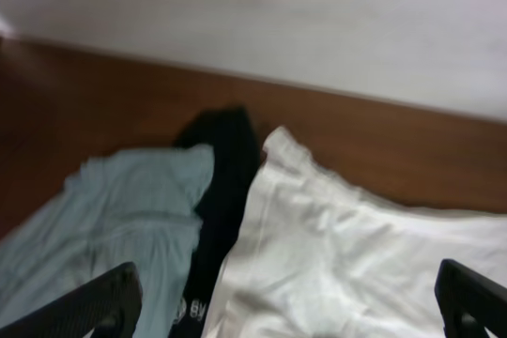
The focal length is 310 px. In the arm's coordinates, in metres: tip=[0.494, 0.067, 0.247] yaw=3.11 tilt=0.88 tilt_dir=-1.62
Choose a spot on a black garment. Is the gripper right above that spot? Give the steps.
Black garment: pixel (220, 128)
Where the gripper would land: (285, 296)
Offset right in the picture ≈ -0.084 m
Offset up in the picture ≈ 0.194 m
Picture right, in the arm's axes = (cos(yaw), sin(yaw)) = (cos(3.11), sin(3.11)) = (-1.000, 0.032)
Picture up, in the arm's axes = (-sin(yaw), cos(yaw)) = (-0.032, -1.000)
Move = offset right * picture right + offset up * picture up = -0.084 * (-1.000, 0.032) + 0.194 * (-0.032, -1.000) = (0.078, -0.197) m
Goal = tip + move = (0.494, 0.067) + (0.078, -0.197) = (0.572, -0.130) m
Distance to move = sqrt(0.078^2 + (-0.197)^2) = 0.212 m
Lined up (within 0.02 m)? 0.212 >= 0.02, so no
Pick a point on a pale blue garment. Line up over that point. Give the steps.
Pale blue garment: pixel (119, 219)
Where the gripper would land: (285, 296)
Offset right in the picture ≈ -0.177 m
Offset up in the picture ≈ 0.074 m
Picture right, in the arm's axes = (cos(yaw), sin(yaw)) = (cos(3.11), sin(3.11)) = (-1.000, 0.032)
Picture up, in the arm's axes = (-sin(yaw), cos(yaw)) = (-0.032, -1.000)
Move = offset right * picture right + offset up * picture up = -0.177 * (-1.000, 0.032) + 0.074 * (-0.032, -1.000) = (0.175, -0.080) m
Goal = tip + move = (0.494, 0.067) + (0.175, -0.080) = (0.669, -0.013) m
Distance to move = sqrt(0.175^2 + (-0.080)^2) = 0.192 m
Already lined up (within 0.02 m)? 0.192 >= 0.02, so no
